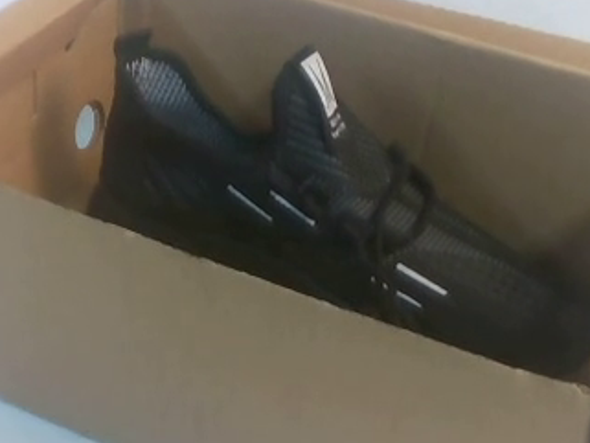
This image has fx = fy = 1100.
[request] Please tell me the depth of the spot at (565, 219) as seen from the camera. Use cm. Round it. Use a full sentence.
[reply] From where the picture was taken, the spot at (565, 219) is about 54 cm away.
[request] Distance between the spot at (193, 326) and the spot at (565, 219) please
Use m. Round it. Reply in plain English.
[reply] Straight-line distance, the spot at (193, 326) to the spot at (565, 219): 0.22 m.
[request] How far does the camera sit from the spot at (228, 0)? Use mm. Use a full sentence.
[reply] In this image, the depth of the spot at (228, 0) is roughly 571 mm.
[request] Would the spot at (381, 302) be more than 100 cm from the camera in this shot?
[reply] no
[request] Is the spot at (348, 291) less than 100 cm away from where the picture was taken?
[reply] yes
